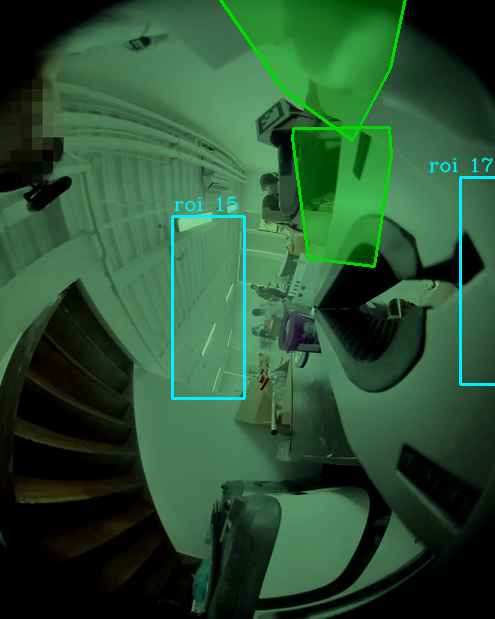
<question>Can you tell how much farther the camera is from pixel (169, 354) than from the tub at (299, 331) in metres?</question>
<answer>1.93 m</answer>
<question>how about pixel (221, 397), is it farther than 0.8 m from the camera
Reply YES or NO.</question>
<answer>YES</answer>
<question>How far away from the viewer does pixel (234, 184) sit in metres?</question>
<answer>3.69 m</answer>
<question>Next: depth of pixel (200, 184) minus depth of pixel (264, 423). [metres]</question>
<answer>1.32 m</answer>
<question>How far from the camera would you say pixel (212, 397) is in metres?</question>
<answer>1.49 m</answer>
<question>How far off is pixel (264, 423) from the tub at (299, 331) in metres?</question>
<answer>0.92 m</answer>
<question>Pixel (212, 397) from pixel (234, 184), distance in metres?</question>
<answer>5.36 m</answer>
